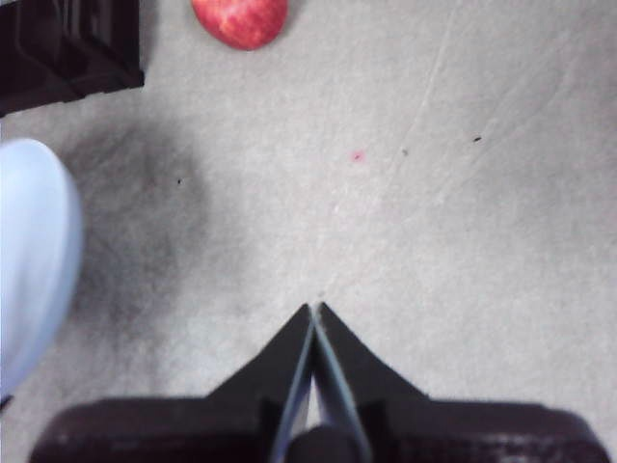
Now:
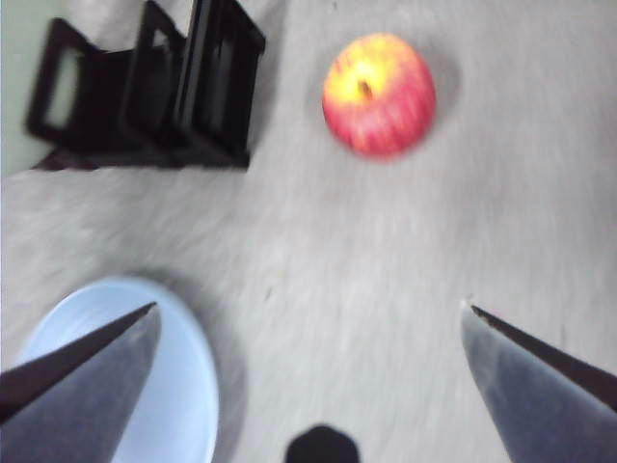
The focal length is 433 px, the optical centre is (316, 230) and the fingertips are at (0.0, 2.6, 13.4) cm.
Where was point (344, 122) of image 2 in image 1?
[210, 10]
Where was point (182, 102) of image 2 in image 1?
[69, 13]
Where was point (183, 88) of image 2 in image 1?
[69, 5]
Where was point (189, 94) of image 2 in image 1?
[74, 2]
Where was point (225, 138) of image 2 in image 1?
[116, 55]
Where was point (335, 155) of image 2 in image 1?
[217, 58]
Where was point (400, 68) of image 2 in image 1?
out of view
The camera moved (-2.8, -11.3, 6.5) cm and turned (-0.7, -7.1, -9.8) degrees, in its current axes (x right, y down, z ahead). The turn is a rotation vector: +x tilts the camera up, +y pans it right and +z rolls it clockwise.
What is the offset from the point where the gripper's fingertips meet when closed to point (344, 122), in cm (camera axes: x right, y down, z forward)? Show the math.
Same point in image 1: (210, 10)
Lens distortion: small
Corrected for the turn = (210, 10) rotated by (0.7, 7.1, 9.8) degrees = (303, -3)
Shift in y = -3 − 122 = -125 px
Pixels from centre = -3 − 230 = -233 px
Depth = (focal length × move down − pixels from centre × move ahead) / shift = (433 × (-11.3) − (-233) × 6.5) / (-125) = (-4892.9 − (-1514.5)) / (-125) = -3378.4 / (-125) = 27.0 cm
Right of the camera = (x − centre x) × depth / focal length = (344 − 316) × 27.0 / 433 = 1.7 cm
Down from the camera = (y − centre y) × depth / focal length = (122 − 230) × 27.0 / 433 = -6.7 cm
From the fingertips = (right, down, depth) − fingertips = (1.7, -6.7, 27.0) − (0.0, 2.6, 13.4) = (1.7, -9.3, 13.6) cm
Is that point where the fingertips would close? no
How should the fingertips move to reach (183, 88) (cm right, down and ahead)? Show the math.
Same point in image 1: (69, 5)
Lens distortion: small
Corrected for the turn = (69, 5) rotated by (0.7, 7.1, 9.8) degrees = (173, -22)
Shift in y = -22 − 88 = -110 px
Pixels from centre = -22 − 230 = -252 px
Depth = (focal length × move down − pixels from centre × move ahead) / shift = (433 × (-11.3) − (-252) × 6.5) / (-110) = (-4892.9 − (-1638)) / (-110) = -3254.9 / (-110) = 29.6 cm
Right of the camera = (x − centre x) × depth / focal length = (183 − 316) × 29.6 / 433 = -9.1 cm
Down from the camera = (y − centre y) × depth / focal length = (88 − 230) × 29.6 / 433 = -9.7 cm
From the fingertips = (right, down, depth) − fingertips = (-9.1, -9.7, 29.6) − (0.0, 2.6, 13.4) = (-9.1, -12.3, 16.2) cm
Is that point where the fingertips would close? no
